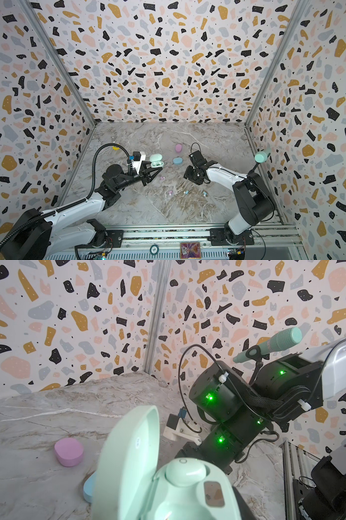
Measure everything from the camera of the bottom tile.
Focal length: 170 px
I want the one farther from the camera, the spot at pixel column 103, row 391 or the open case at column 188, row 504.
the spot at pixel column 103, row 391
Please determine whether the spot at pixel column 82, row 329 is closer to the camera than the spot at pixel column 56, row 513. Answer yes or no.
no
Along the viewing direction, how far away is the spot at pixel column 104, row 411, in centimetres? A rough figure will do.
roughly 51 centimeters
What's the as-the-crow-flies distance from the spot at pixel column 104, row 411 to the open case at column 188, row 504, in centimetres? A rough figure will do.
roughly 49 centimeters
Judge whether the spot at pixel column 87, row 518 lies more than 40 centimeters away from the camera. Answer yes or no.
no
